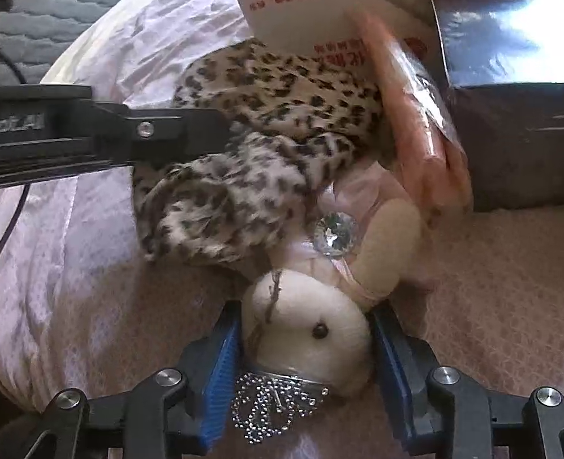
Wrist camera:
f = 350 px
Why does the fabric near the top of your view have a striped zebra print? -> It doesn't have zebra stripes; the fabric has a leopard-style spotted print.
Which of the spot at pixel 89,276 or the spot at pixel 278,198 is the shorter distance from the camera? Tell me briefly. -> Looks like the spot at pixel 278,198.
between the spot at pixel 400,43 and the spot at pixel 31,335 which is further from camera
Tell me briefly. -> The spot at pixel 31,335.
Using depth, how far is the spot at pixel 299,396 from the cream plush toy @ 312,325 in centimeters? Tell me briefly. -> ~2.5 cm
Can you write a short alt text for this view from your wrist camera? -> A robot gripper reaches around a small cream plush toy lying upside down on a pinkish cloth, beside a spotted fabric.
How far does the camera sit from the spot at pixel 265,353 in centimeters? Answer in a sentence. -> The camera is 10.3 cm from the spot at pixel 265,353.
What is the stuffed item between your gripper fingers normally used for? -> It looks like a soft toy, which is normally used for play, cuddling or decoration.
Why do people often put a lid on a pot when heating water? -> A lid traps heat and steam, so the water boils sooner and uses less energy.
